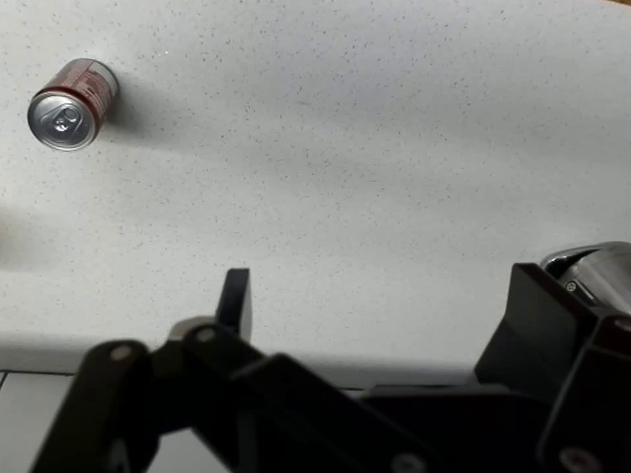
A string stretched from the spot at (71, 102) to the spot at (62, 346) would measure 426 mm.
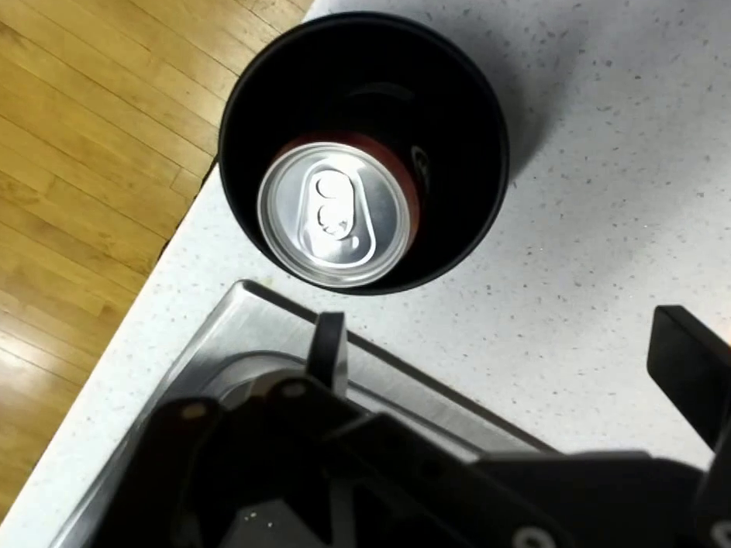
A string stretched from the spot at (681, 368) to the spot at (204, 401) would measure 115 mm.
